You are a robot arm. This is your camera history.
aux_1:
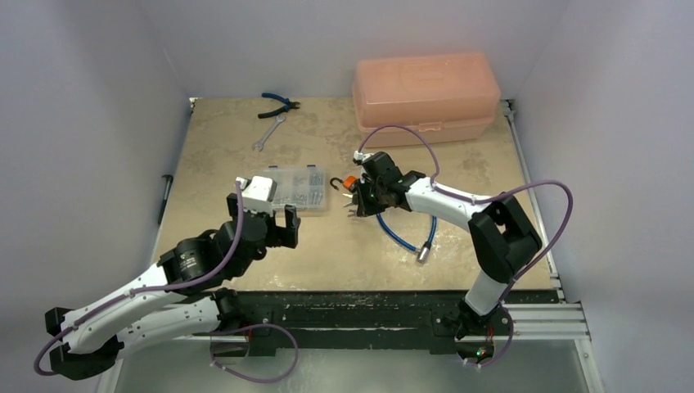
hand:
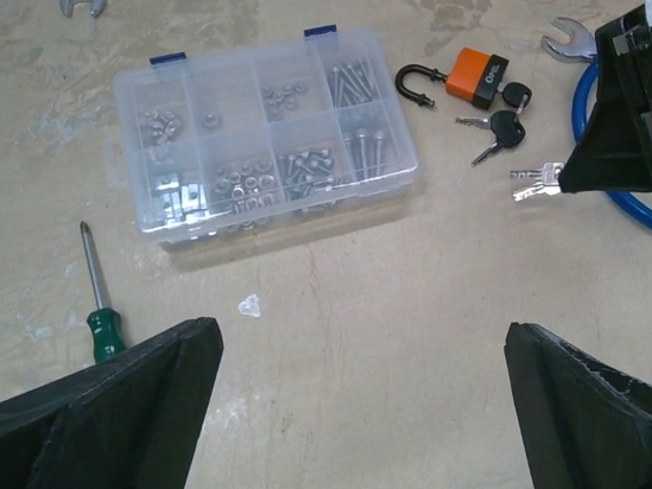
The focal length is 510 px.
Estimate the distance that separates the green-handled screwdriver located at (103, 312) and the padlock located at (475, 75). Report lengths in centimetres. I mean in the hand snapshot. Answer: 33.5 centimeters.
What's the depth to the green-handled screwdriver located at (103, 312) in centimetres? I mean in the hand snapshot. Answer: 36.6 centimeters.
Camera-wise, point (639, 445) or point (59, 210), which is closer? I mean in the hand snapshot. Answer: Point (639, 445).
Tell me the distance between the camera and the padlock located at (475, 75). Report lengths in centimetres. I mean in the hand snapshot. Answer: 41.3 centimeters.
